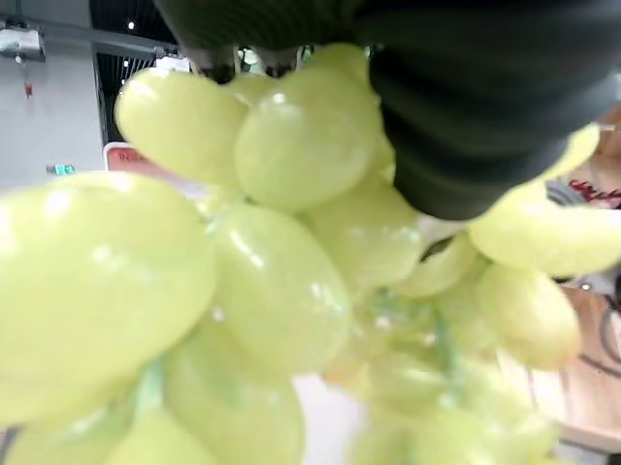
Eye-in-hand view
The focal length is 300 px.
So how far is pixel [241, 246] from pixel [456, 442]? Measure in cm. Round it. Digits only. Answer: 8
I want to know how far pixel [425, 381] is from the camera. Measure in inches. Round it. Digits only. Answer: 4
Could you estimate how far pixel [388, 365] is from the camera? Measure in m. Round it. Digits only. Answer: 0.11
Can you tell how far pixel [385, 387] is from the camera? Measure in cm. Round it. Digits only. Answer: 10
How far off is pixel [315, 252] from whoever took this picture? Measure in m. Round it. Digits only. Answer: 0.06
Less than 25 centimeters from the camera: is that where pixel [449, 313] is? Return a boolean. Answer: True
